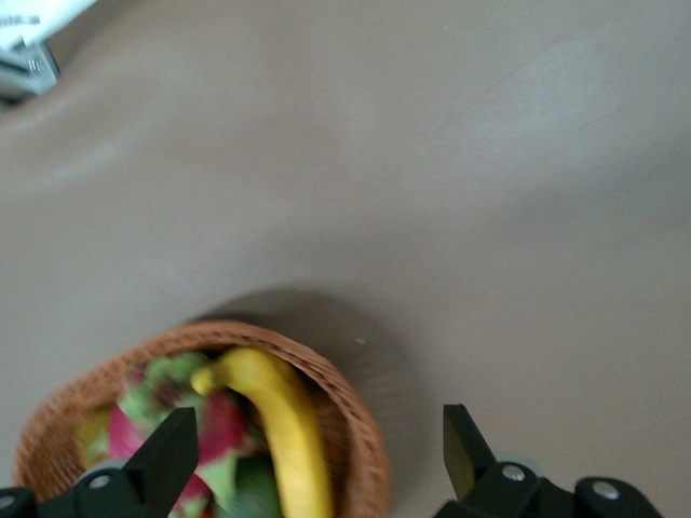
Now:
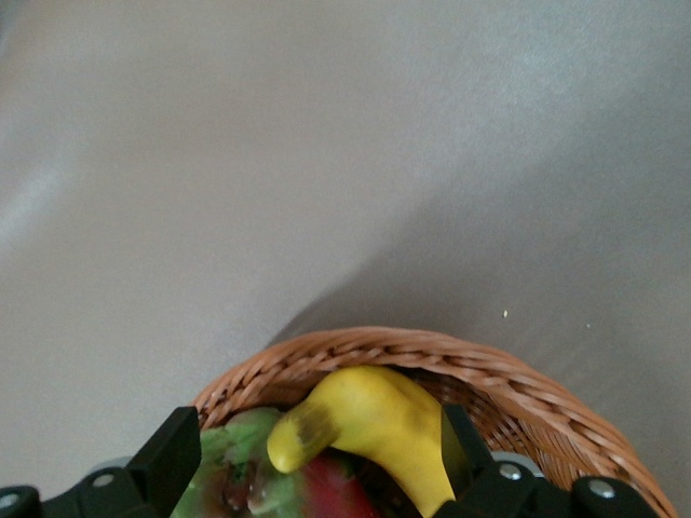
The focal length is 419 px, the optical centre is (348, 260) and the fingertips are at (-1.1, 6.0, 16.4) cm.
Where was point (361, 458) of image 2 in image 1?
[243, 396]
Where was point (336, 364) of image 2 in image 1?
[246, 344]
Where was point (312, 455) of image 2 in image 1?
[217, 389]
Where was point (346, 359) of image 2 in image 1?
[252, 344]
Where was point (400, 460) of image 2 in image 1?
[264, 404]
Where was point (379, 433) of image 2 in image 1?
[256, 388]
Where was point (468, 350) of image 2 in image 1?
[317, 362]
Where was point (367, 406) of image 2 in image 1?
[254, 372]
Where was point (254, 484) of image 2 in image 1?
[182, 394]
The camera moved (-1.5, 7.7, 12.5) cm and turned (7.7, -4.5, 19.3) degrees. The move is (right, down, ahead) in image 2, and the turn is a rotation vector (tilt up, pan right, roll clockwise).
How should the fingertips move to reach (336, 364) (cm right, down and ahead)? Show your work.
Same point in image 1: (246, 344)
Lens distortion: small
With the camera's turn undone = (246, 344) rotated by (-7.7, 4.5, -19.3) degrees = (320, 427)
Shift in y = 427 - 364 = 63 px
Pixels from centre = 427 - 260 = 167 px
Depth = (focal length * move down - pixels from centre * move ahead) / shift = (419 * 7.7 - 167 * 12.5) / 63 = (3226.3 - 2087.5) / 63 = 1138.8 / 63 = 18.1 cm
Right of the camera = (x - centre x) * depth / focal length = (336 - 348) * 18.1 / 419 = -0.5 cm
Down from the camera = (y - centre y) * depth / focal length = (364 - 260) * 18.1 / 419 = 4.5 cm
Offset = (right, down, depth) - fingertips = (-0.5, 4.5, 18.1) - (-1.1, 6.0, 16.4) = (0.6, -1.5, 1.7) cm
Would the fingertips close on that exact spot? no
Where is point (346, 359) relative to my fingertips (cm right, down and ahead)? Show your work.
Same point in image 1: (252, 344)
Lens distortion: small
With the camera's turn undone = (252, 344) rotated by (-7.7, 4.5, -19.3) degrees = (326, 425)
Shift in y = 425 - 359 = 66 px
Pixels from centre = 425 - 260 = 165 px
Depth = (focal length * move down - pixels from centre * move ahead) / shift = (419 * 7.7 - 165 * 12.5) / 66 = (3226.3 - 2062.5) / 66 = 1163.8 / 66 = 17.6 cm
Right of the camera = (x - centre x) * depth / focal length = (346 - 348) * 17.6 / 419 = -0.1 cm
Down from the camera = (y - centre y) * depth / focal length = (359 - 260) * 17.6 / 419 = 4.2 cm
Offset = (right, down, depth) - fingertips = (-0.1, 4.2, 17.6) - (-1.1, 6.0, 16.4) = (1.0, -1.8, 1.2) cm
Would the fingertips close on that exact spot? no
